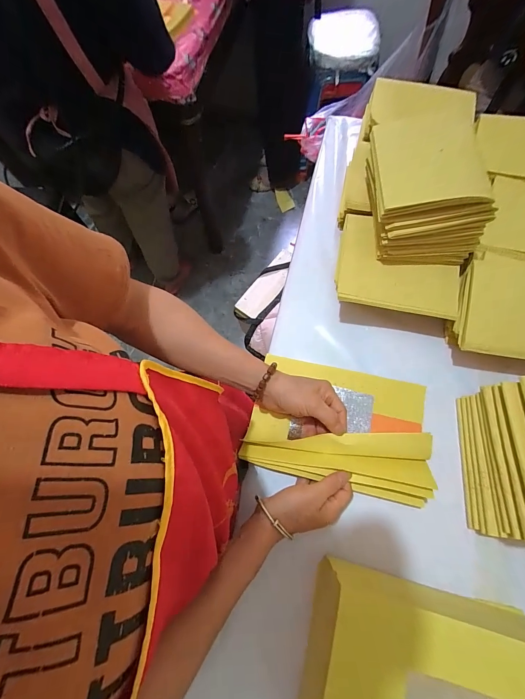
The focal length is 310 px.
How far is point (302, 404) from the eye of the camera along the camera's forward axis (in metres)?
0.37

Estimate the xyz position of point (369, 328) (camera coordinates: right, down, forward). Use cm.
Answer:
(16.3, -3.3, 47.2)

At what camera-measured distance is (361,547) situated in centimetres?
36.1

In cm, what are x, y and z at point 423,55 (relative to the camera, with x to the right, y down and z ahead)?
(45.4, -83.0, 87.0)

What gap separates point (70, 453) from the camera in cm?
14.0

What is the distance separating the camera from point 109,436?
15.2 centimetres

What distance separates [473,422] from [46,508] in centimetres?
44.9

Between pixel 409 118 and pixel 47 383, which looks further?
pixel 409 118

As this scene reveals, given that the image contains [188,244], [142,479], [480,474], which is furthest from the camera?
[188,244]

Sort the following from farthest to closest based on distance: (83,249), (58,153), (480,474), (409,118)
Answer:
(58,153)
(409,118)
(480,474)
(83,249)

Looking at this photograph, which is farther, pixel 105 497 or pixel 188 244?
pixel 188 244

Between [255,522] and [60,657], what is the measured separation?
230 millimetres

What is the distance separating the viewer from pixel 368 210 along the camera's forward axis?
0.47 m

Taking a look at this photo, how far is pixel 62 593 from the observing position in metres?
0.13

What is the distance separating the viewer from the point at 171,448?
178 mm

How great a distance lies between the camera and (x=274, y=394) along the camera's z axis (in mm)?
373

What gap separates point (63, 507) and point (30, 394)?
52mm

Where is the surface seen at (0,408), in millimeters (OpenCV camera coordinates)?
(-108, 24, 127)

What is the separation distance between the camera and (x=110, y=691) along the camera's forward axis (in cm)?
13.7

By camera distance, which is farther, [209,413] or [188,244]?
[188,244]

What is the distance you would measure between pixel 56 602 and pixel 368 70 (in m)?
1.81

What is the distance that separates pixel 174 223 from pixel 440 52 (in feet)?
4.22

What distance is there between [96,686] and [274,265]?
73.3 centimetres
